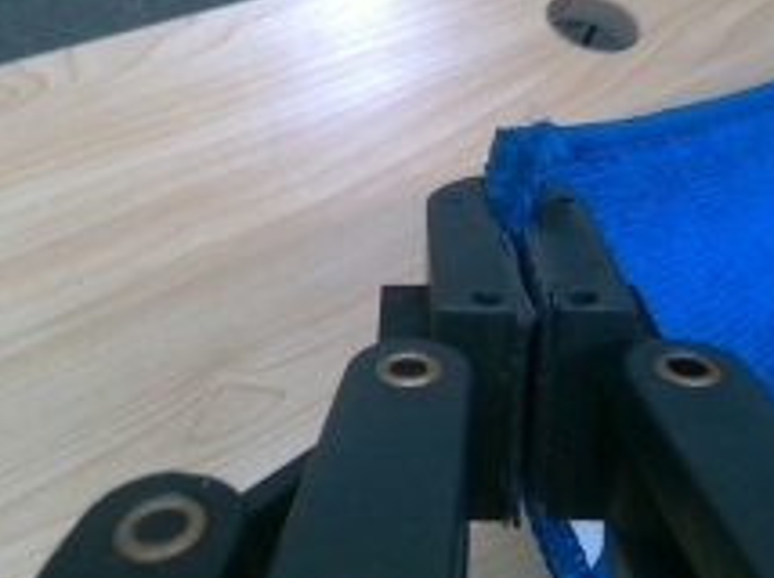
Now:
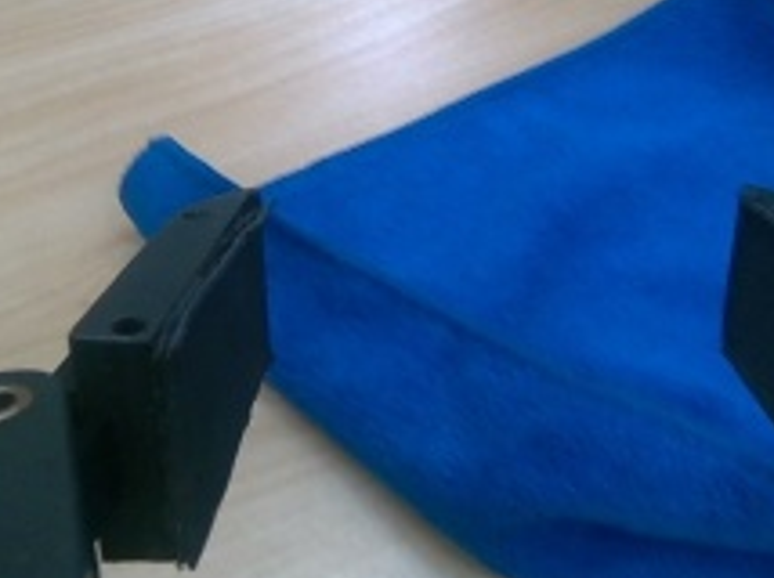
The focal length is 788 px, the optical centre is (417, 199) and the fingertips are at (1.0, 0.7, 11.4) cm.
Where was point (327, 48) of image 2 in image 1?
[388, 153]
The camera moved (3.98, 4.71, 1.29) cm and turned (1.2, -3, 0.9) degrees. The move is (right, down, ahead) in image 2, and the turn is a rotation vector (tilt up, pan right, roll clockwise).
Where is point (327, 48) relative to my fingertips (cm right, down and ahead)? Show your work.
Same point in image 1: (388, 153)
Lens distortion: small
Without the rotation = (388, 153) rotated by (-1.2, 3, -0.9) degrees = (429, 170)
Disparity in y = 170 − 48 = 122 px
Pixels from centre = 170 − 199 = -29 px
Depth = (focal length × move down − pixels from centre × move ahead) ÷ disparity = (788 × 4.71 − (-29) × 1.29) ÷ 122 = (3711.48 − (-37.41)) ÷ 122 = 3748.89 ÷ 122 = 30.7 cm
Right of the camera = (x − centre x) × depth ÷ focal length = (327 − 417) × 30.7 ÷ 788 = -3.5 cm
Down from the camera = (y − centre y) × depth ÷ focal length = (48 − 199) × 30.7 ÷ 788 = -5.9 cm
Offset = (right, down, depth) − fingertips = (-3.5, -5.9, 30.7) − (1.0, 0.7, 11.4) = (-4.5, -6.6, 19.3) cm
Between the fingers? no
